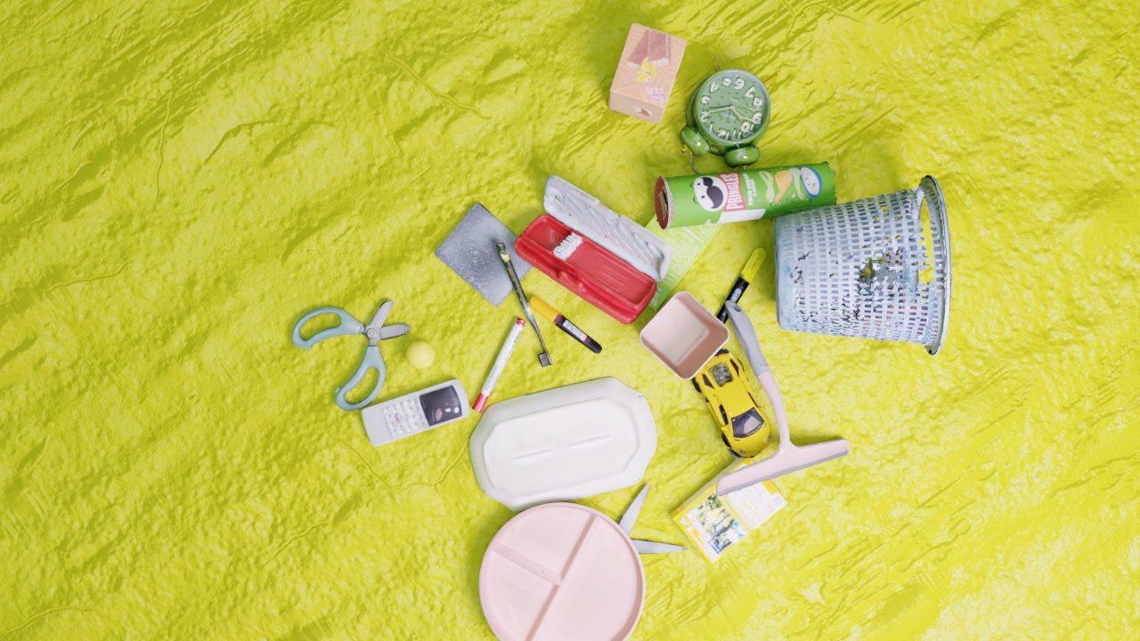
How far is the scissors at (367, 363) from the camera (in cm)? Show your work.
Edges: (309, 311), (373, 401)
True size across the view ≈ 15.6 cm
Apparent size = √((373 − 309)² + (401 − 311)²) = 110 px
Focal length ≈ 820 px
Distance from the camera = focal length × true size ÷ apparent size = 820 × 15.6 ÷ 110 = 116.3 cm
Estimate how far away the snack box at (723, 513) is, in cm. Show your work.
Edges: (691, 543), (769, 480)
True size across the view ≈ 13.9 cm
Apparent size = √((769 − 691)² + (543 − 480)²) = 100 px
Distance from the camera = focal length × true size ÷ apparent size = 820 × 13.9 ÷ 100 = 114.0 cm
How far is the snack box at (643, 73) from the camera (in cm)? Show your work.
Edges: (660, 31), (631, 116)
True size across the view ≈ 12.1 cm
Apparent size = √((660 − 631)² + (116 − 31)²) = 90 px
Distance from the camera = focal length × true size ÷ apparent size = 820 × 12.1 ÷ 90 = 110.2 cm
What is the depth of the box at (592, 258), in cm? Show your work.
Edges: (536, 218), (655, 293)
True size across the view ≈ 18.6 cm
Apparent size = √((655 − 536)² + (293 − 218)²) = 141 px
Distance from the camera = focal length × true size ÷ apparent size = 820 × 18.6 ÷ 141 = 108.2 cm
